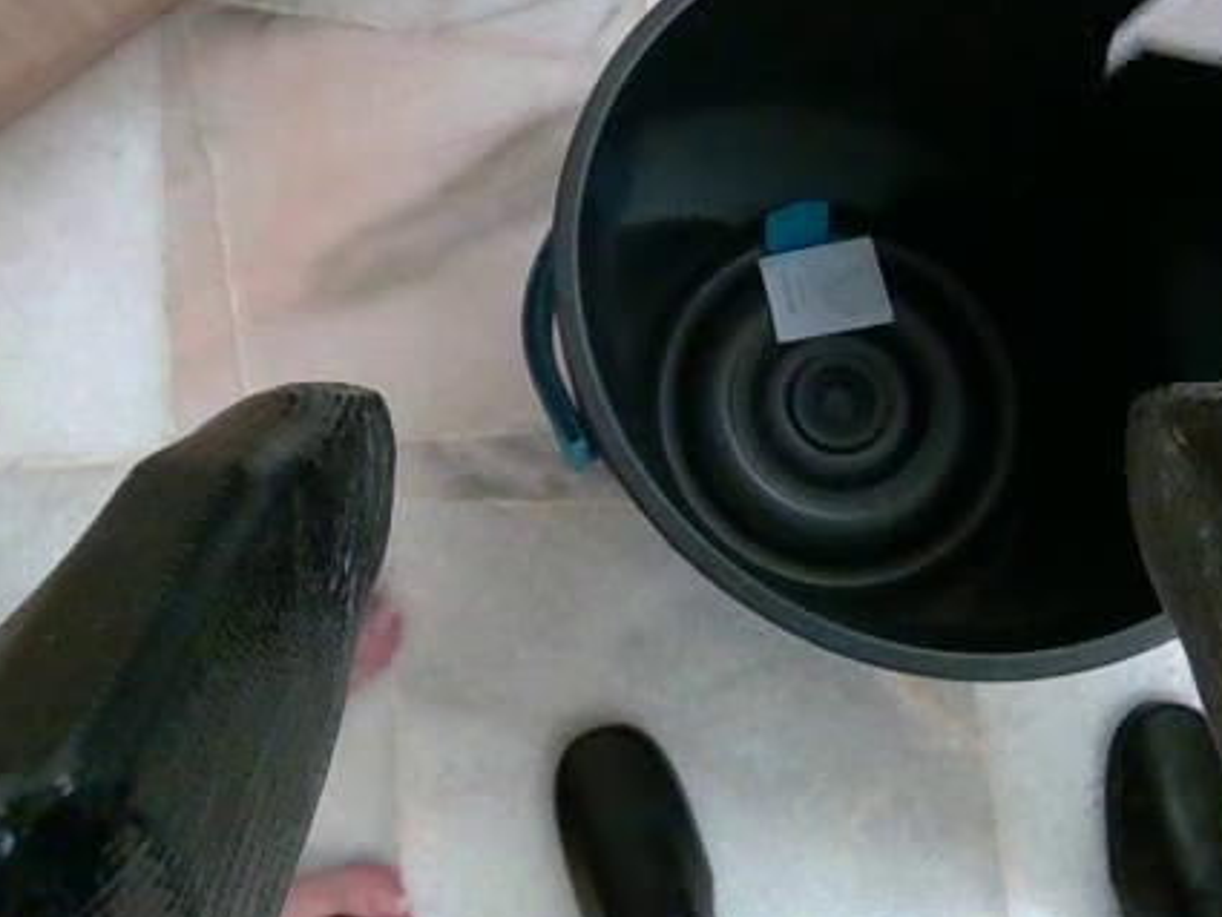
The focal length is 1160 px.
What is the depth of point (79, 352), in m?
0.690
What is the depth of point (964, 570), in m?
0.611
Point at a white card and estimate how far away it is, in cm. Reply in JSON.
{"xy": [823, 291], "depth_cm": 69.1}
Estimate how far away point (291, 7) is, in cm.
74.4
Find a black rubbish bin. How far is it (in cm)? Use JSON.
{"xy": [901, 487], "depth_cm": 66.2}
